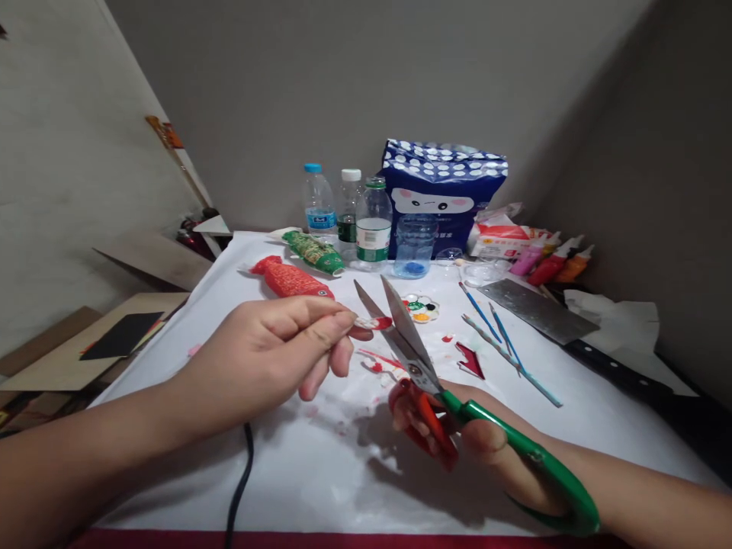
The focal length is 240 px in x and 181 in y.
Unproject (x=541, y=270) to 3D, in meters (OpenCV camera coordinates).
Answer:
(0.330, -0.011, 0.441)

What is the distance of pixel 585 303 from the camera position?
36.4cm

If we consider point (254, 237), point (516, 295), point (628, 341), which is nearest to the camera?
point (628, 341)

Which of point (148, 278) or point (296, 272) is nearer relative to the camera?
point (296, 272)

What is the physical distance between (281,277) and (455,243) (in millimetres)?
360

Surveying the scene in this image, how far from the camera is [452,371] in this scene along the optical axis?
0.29 m

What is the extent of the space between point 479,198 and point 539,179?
239 mm

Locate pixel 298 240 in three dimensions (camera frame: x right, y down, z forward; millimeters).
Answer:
(-142, -96, 507)

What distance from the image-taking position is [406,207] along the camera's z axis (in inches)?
17.61

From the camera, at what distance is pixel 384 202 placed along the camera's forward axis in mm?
400

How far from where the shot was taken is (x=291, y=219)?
62.6 cm

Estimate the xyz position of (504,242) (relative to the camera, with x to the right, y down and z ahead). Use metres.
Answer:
(0.291, -0.088, 0.493)

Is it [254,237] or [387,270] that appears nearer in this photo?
[387,270]

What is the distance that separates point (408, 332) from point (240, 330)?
0.10 metres

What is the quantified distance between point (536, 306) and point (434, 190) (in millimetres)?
316

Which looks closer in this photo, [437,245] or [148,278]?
[437,245]

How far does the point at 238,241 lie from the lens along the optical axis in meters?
0.62

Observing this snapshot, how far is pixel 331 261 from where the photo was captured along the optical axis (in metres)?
0.45

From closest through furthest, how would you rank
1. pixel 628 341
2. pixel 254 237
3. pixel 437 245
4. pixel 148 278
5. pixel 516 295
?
1. pixel 628 341
2. pixel 516 295
3. pixel 437 245
4. pixel 254 237
5. pixel 148 278

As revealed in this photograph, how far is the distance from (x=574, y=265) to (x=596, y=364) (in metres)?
0.23

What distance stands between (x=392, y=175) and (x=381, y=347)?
0.36 m

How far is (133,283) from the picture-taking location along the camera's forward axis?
5.308 ft

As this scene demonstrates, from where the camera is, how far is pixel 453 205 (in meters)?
0.43
